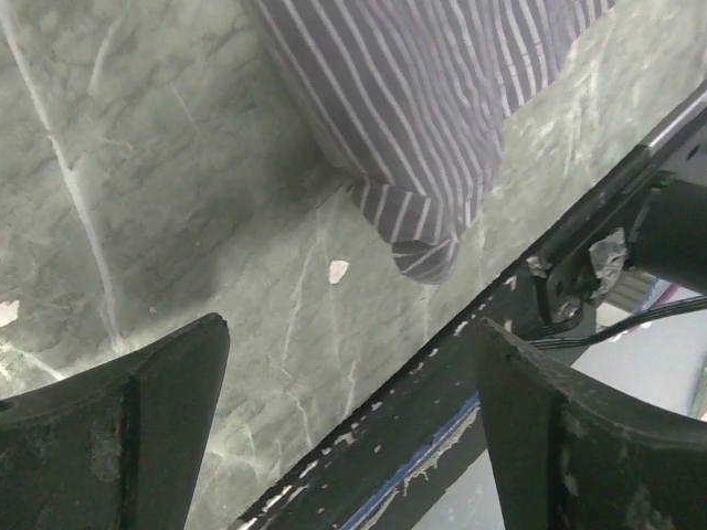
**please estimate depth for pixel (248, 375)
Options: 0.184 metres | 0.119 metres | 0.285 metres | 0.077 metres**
0.184 metres

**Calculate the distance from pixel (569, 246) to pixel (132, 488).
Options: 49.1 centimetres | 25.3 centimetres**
25.3 centimetres

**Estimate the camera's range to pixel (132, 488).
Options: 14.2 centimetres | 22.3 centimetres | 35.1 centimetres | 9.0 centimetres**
9.0 centimetres

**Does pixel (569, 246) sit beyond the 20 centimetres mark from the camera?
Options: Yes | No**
Yes

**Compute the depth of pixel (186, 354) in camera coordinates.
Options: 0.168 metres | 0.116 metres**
0.116 metres

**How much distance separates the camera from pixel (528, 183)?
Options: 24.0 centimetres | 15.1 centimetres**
24.0 centimetres

